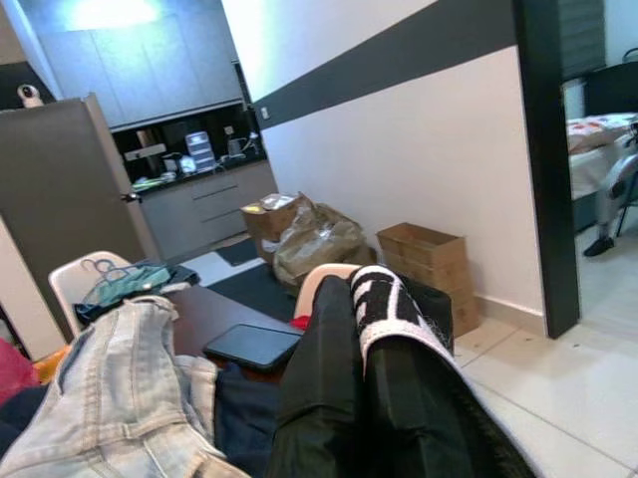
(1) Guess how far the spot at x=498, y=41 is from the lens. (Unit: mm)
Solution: Depth: 1151 mm.
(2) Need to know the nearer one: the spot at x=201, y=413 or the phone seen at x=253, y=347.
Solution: It looks like the spot at x=201, y=413 is nearer.
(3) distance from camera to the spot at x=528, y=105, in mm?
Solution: The camera is 1150 mm from the spot at x=528, y=105.
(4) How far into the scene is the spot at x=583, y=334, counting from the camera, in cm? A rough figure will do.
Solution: Looks like 135 cm.
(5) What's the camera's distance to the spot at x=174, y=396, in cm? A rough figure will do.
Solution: 34 cm.
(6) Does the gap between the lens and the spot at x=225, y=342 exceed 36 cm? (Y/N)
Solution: Y.
